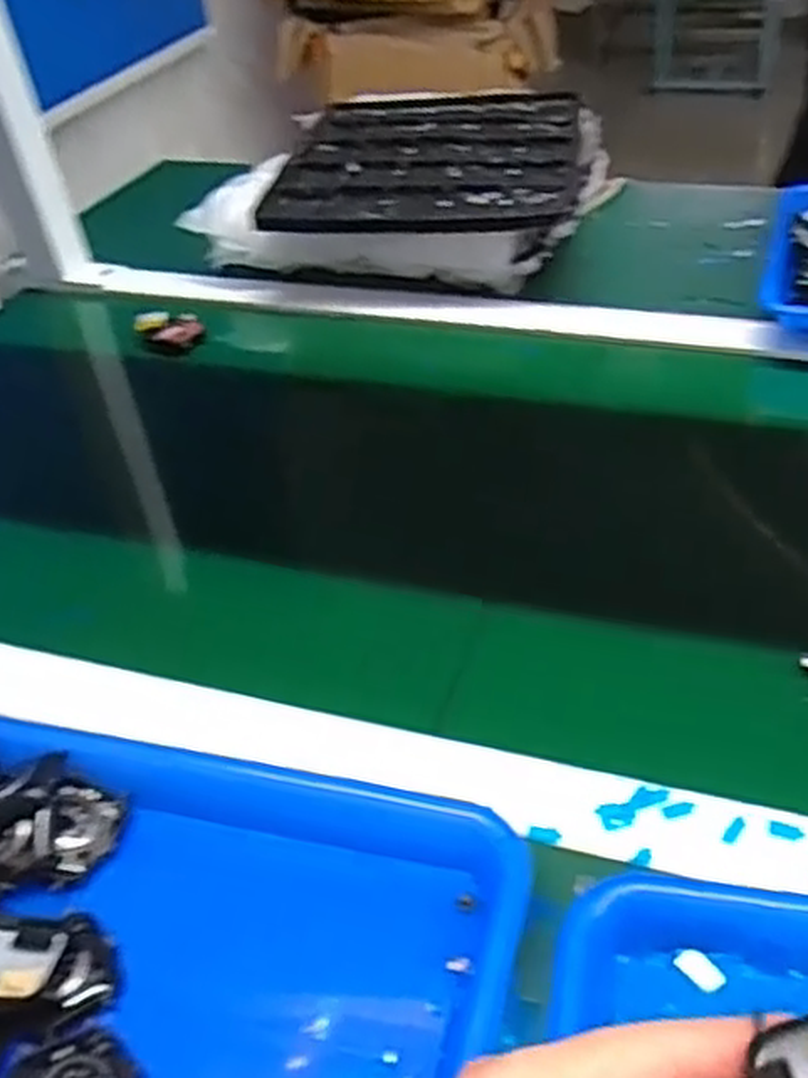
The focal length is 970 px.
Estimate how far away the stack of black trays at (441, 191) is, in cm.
88.4
